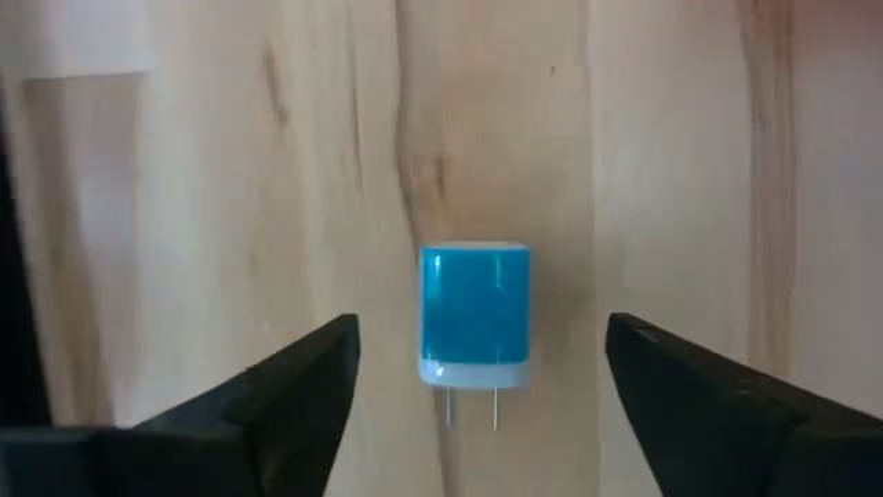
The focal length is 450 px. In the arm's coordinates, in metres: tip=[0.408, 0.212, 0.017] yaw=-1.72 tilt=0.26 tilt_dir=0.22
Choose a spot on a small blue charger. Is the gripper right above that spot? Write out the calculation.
Small blue charger: pixel (473, 314)
Going straight down, the gripper lands at: (486, 330)
Gap right in the picture ≈ -0.003 m
Gap up in the picture ≈ 0.006 m
Picture right, in the arm's axes = (cos(yaw), sin(yaw)) = (cos(-1.72), sin(-1.72)) = (-0.149, -0.989)
Picture up, in the arm's axes = (-sin(yaw), cos(yaw)) = (0.989, -0.149)
Move = gap right * picture right + gap up * picture up = -0.003 * (-0.149, -0.989) + 0.006 * (0.989, -0.149) = (0.006, 0.002) m
Target = tip + move = (0.408, 0.212) + (0.006, 0.002) = (0.414, 0.214) m
Length of the move = sqrt(0.006^2 + 0.002^2) = 0.006 m
Lined up (within 0.02 m)? 0.006 < 0.02, so yes
